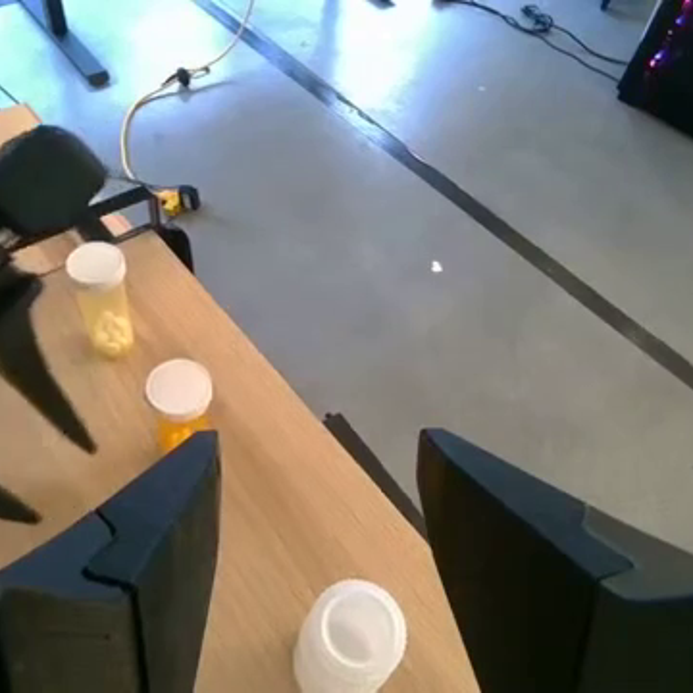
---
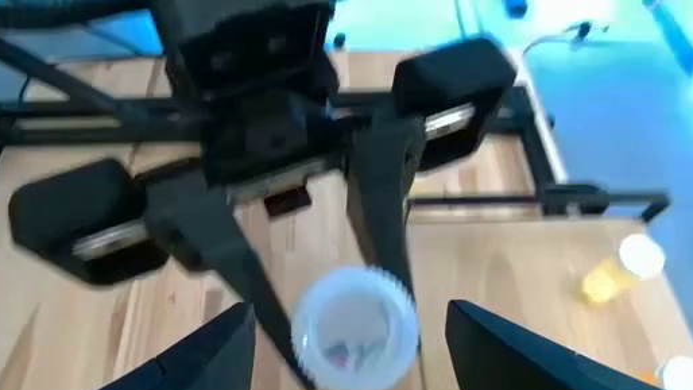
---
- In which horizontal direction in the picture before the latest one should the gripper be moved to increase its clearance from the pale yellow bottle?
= right
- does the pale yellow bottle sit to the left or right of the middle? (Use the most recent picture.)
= right
